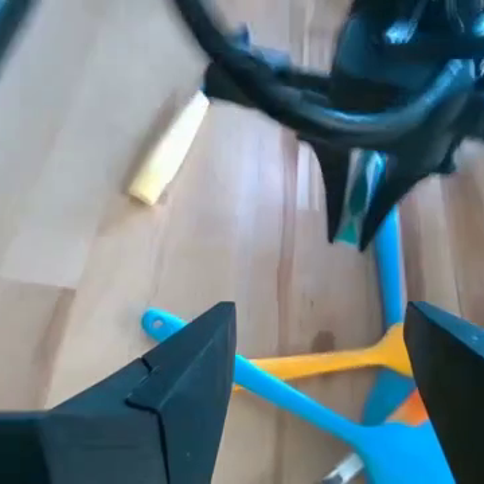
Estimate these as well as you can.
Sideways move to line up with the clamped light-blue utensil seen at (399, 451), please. right by 0.051 m
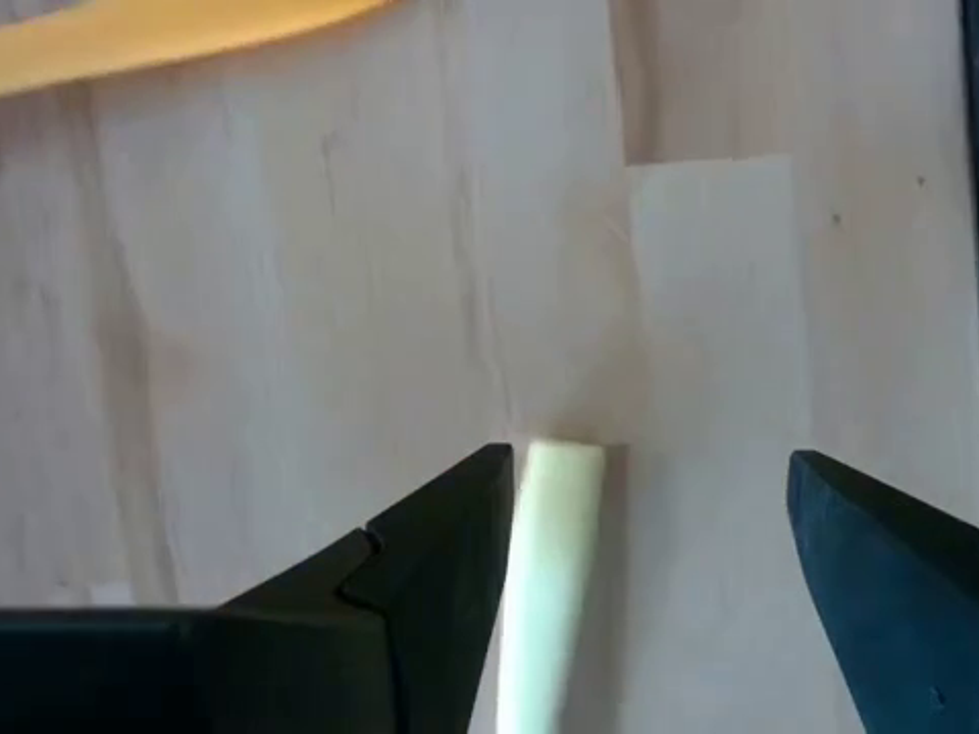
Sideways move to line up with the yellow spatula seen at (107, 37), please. left by 0.117 m
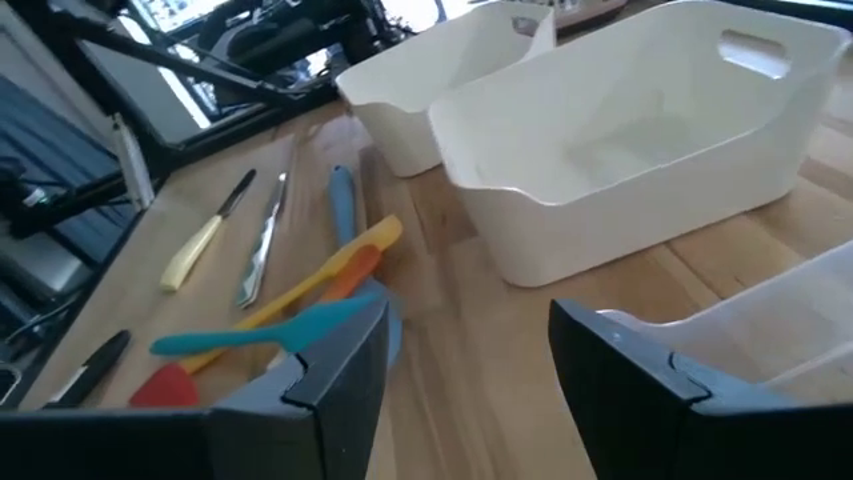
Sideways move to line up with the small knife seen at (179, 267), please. left by 0.255 m
